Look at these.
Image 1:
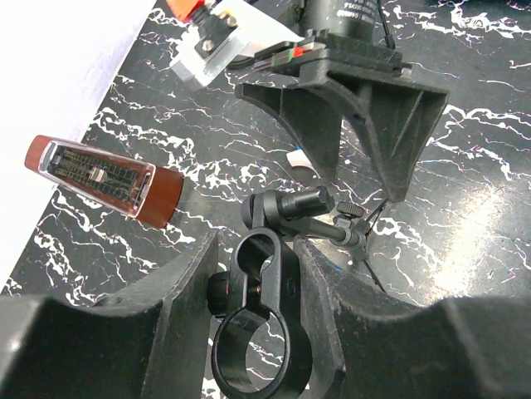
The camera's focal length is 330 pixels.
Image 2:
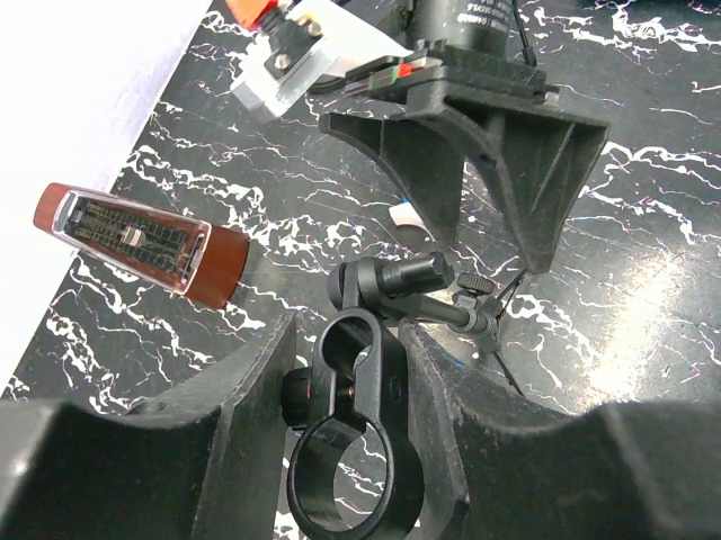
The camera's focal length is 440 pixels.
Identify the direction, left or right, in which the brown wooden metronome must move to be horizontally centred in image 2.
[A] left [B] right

[B]

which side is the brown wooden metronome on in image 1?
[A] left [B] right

[A]

